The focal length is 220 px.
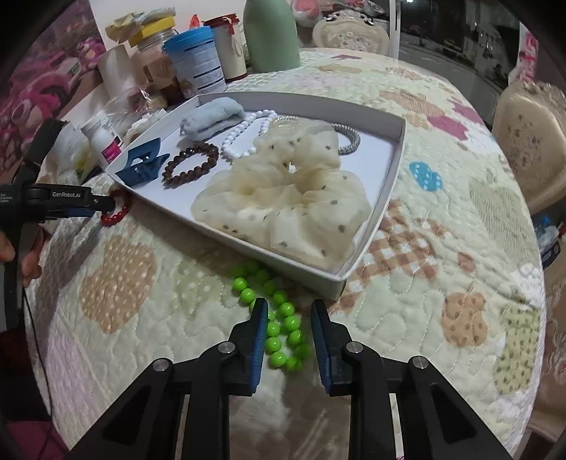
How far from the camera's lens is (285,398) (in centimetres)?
10.9

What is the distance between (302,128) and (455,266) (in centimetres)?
16.3

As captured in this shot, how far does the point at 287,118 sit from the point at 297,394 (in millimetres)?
294

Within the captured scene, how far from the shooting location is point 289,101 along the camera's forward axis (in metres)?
0.243

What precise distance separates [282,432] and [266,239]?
120 mm

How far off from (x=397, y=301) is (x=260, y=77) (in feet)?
1.732

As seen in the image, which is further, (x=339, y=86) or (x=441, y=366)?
(x=339, y=86)

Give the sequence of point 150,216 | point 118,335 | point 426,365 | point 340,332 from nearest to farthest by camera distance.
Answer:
point 426,365
point 340,332
point 118,335
point 150,216

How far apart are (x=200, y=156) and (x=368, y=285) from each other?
22.8cm

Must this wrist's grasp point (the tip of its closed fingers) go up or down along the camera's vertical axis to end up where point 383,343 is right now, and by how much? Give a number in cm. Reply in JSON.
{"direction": "down", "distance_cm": 2.1}

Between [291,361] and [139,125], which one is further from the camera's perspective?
[139,125]

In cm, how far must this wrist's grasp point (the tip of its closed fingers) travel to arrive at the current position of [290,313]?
0.4

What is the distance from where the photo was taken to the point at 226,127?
0.252 metres

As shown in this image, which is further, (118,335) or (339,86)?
(339,86)

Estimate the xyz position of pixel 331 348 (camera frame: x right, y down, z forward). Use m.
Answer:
(0.019, 0.039, 0.080)

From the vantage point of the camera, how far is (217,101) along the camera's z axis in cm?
23.6

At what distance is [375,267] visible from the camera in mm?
143

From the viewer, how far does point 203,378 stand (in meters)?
0.061

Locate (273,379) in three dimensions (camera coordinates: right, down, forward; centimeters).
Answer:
(-0.6, 7.7, 11.5)

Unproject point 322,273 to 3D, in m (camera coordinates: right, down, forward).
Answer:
(0.019, 0.011, 0.109)

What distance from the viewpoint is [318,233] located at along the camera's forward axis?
0.415 ft

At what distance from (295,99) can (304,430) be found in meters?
0.336

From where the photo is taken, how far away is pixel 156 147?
218mm

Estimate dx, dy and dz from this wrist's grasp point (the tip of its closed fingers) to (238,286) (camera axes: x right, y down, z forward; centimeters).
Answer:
(-3.2, -1.3, 1.4)

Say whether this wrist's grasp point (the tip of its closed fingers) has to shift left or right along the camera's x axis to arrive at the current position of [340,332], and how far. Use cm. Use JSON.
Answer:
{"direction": "right", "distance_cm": 2.4}

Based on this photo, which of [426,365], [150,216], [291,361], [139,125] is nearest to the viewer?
[426,365]

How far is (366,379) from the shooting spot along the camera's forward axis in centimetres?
6.0
